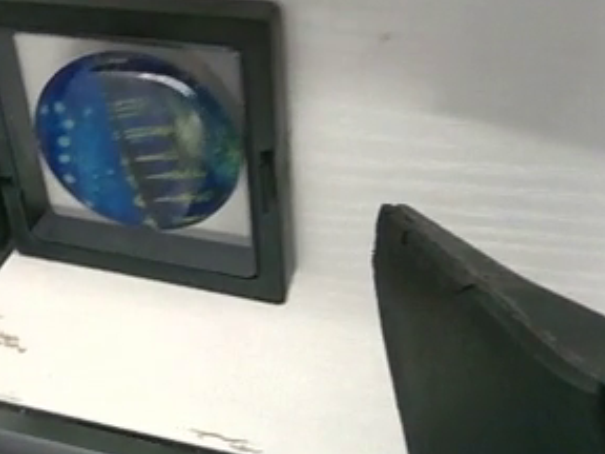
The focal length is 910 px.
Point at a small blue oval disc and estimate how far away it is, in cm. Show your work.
Pixel: (137, 133)
Edges: (38, 140), (240, 140)
Span in pixels = 240 - 38 = 202 px
True span ≈ 4.3 cm
Depth = focal length * true span / span in pixels = 910 * 4.3 / 202 = 19.4 cm
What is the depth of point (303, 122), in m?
0.183
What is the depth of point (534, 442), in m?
0.083
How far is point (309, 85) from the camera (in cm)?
17.8
